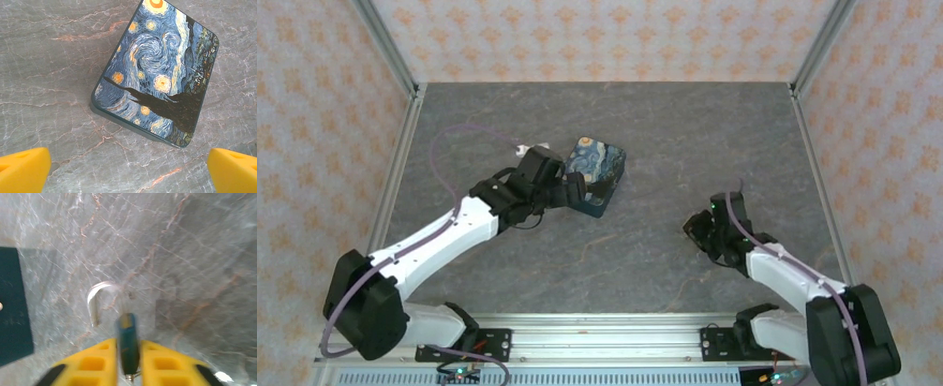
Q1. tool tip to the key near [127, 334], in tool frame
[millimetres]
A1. The move that takes the tool tip to the key near [127, 334], in its own frame, is 2mm left, 12mm up and 2mm back.

